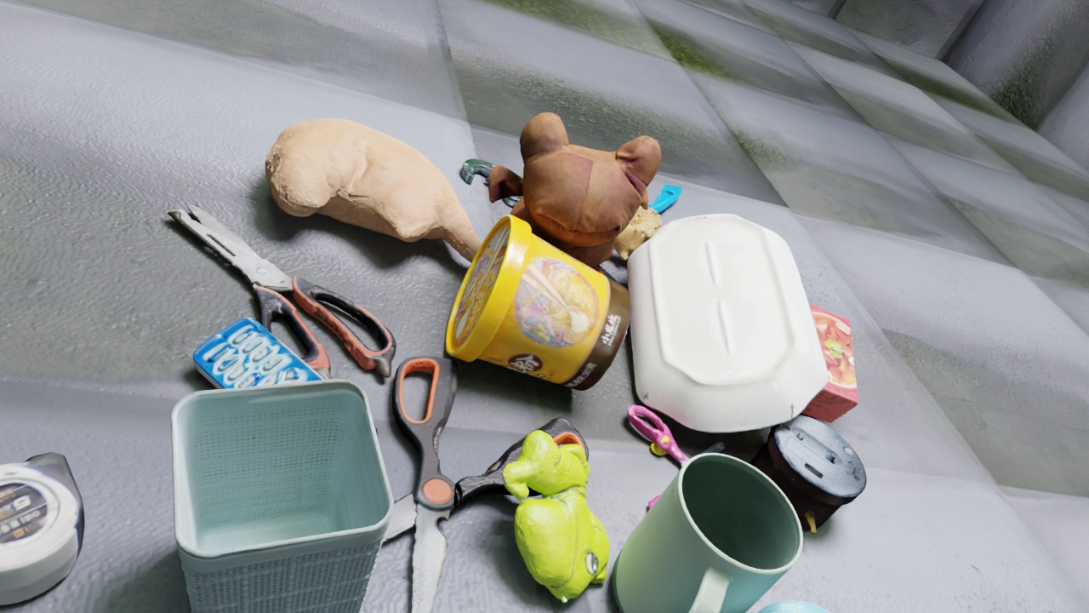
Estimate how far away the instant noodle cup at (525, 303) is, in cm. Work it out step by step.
Edges: (464, 277), (617, 353)
Real size across the view ≈ 13.6 cm
Apparent size = √((617 - 464)² + (353 - 277)²) = 171 px
Focal length ≈ 780 px
Depth = focal length × real size / apparent size = 780 × 13.6 / 171 = 62.0 cm
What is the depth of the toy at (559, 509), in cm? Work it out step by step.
Edges: (533, 430), (576, 597)
Real size across the view ≈ 10.9 cm
Apparent size = √((576 - 533)² + (597 - 430)²) = 172 px
Depth = focal length × real size / apparent size = 780 × 10.9 / 172 = 49.4 cm
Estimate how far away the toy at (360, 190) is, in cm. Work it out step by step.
Edges: (265, 176), (475, 231)
Real size across the view ≈ 19.5 cm
Apparent size = √((475 - 265)² + (231 - 176)²) = 217 px
Depth = focal length × real size / apparent size = 780 × 19.5 / 217 = 70.1 cm
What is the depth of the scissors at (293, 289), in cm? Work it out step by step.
Edges: (169, 214), (394, 351)
Real size across the view ≈ 19.8 cm
Apparent size = √((394 - 169)² + (351 - 214)²) = 263 px
Depth = focal length × real size / apparent size = 780 × 19.8 / 263 = 58.7 cm
